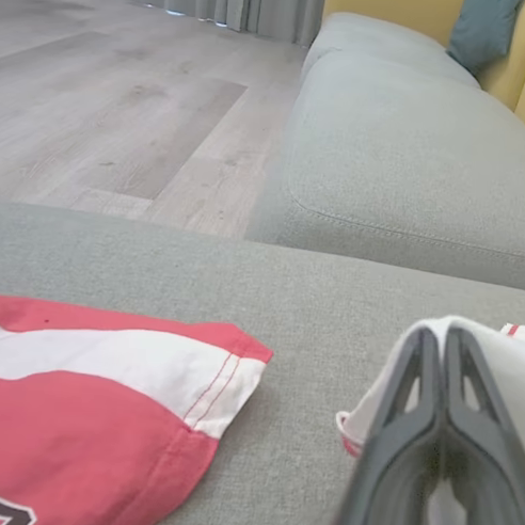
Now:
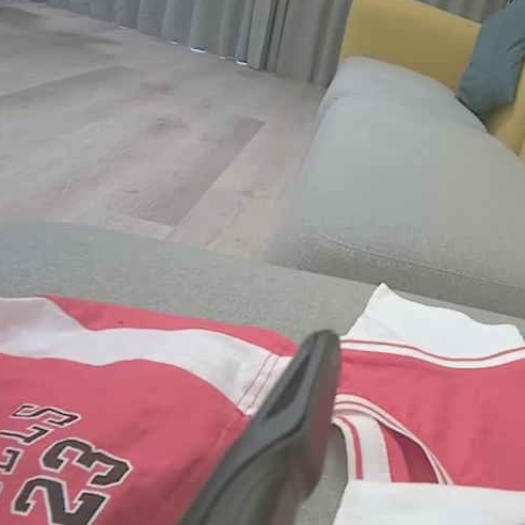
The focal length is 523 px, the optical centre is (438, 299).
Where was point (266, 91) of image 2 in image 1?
[247, 53]
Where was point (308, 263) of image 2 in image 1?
[289, 235]
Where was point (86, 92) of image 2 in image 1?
[57, 61]
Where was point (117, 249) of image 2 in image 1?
[60, 230]
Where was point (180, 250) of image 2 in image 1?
[135, 228]
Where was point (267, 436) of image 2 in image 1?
on the gripper
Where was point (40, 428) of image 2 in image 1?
out of view
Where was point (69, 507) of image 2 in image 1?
out of view
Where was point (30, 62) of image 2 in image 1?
out of view
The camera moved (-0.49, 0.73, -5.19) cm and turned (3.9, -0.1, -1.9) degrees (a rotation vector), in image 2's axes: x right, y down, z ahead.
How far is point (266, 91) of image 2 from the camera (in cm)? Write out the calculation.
In image 1: (247, 53)
Lens distortion: small
Corrected for the turn = (247, 53) rotated by (-3.9, 0.1, 1.9) degrees = (261, 89)
Parallax in x = 261 - 266 = -5 px, too small to triangulate
Depth ≈ 285.5 cm
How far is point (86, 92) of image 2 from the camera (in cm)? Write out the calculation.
In image 1: (57, 61)
Lens distortion: too large to triangulate
Depth ≈ 188.3 cm
